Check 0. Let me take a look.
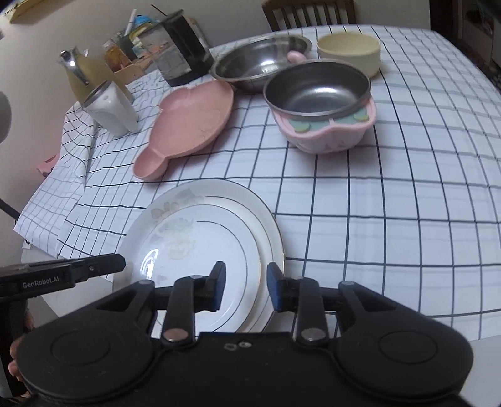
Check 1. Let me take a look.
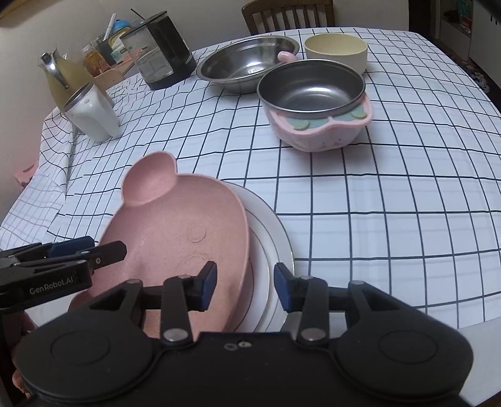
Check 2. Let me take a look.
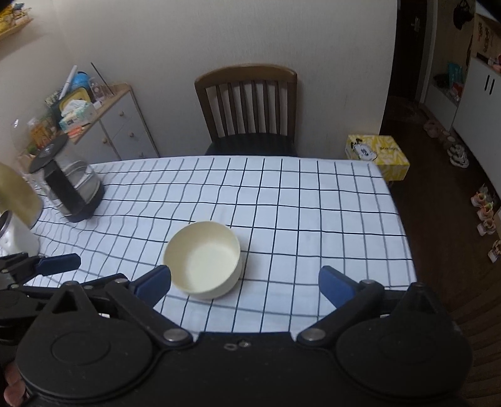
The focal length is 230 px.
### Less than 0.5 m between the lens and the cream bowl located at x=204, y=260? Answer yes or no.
Yes

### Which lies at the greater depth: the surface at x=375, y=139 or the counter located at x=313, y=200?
The surface at x=375, y=139

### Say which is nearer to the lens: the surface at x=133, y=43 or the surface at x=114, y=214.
The surface at x=114, y=214

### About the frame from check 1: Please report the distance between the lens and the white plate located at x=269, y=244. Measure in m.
0.195 m

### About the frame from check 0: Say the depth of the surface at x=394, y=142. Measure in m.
0.235 m

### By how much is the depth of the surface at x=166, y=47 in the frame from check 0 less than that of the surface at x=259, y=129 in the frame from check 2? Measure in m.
0.715 m

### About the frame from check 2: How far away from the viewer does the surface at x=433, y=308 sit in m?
0.060 m

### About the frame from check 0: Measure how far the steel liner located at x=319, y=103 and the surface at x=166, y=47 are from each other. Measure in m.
0.401 m

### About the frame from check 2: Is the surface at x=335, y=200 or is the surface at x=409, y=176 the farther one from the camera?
The surface at x=409, y=176

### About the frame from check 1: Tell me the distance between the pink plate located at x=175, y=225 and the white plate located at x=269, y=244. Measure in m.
0.102 m

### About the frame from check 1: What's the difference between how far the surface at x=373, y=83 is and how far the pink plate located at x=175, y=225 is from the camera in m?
0.065 m

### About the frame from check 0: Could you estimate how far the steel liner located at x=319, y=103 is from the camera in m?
0.264 m

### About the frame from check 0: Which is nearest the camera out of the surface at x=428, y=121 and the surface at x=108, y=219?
The surface at x=428, y=121

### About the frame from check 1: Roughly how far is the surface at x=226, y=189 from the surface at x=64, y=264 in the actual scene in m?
0.150 m

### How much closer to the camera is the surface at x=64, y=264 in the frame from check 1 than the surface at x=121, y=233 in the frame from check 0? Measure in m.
0.205 m

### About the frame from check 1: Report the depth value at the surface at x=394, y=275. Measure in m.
0.177 m

